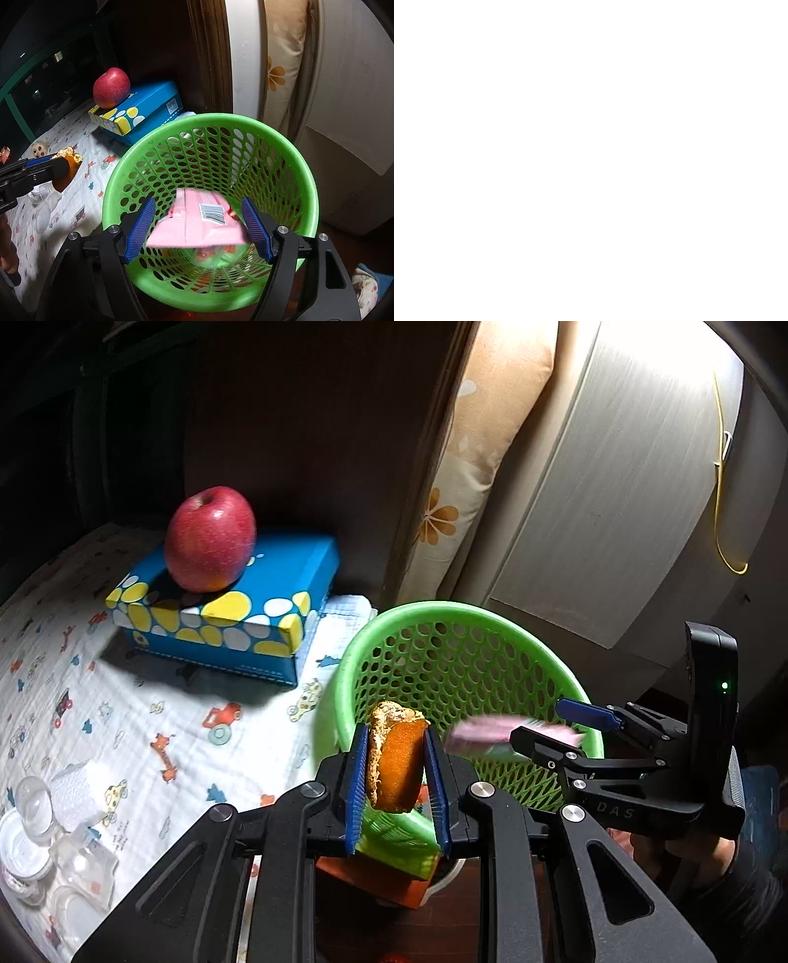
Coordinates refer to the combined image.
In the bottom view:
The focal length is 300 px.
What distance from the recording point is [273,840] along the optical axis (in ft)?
0.184

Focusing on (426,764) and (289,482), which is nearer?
(426,764)

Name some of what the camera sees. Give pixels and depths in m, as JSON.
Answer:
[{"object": "flowered cushion", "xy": [473, 464], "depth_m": 0.485}, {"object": "red apple", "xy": [211, 538], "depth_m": 0.185}]

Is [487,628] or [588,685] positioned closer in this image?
[487,628]

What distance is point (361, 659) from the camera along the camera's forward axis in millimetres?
264

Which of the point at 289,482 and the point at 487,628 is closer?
the point at 289,482

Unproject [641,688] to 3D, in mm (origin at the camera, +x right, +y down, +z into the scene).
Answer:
(796, 100, 728)

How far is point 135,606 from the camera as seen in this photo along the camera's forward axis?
7.96 inches

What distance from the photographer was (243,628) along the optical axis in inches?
8.39

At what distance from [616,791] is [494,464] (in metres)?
0.584

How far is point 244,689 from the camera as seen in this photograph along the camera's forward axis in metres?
0.264

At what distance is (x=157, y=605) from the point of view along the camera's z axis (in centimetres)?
20.5

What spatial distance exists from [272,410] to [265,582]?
0.638 feet

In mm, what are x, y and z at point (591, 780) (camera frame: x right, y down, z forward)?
(100, 62, 120)

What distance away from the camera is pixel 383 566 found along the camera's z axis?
0.344 m

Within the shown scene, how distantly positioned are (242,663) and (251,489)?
0.670 ft

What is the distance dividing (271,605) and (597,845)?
0.243 metres

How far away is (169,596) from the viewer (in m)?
0.214
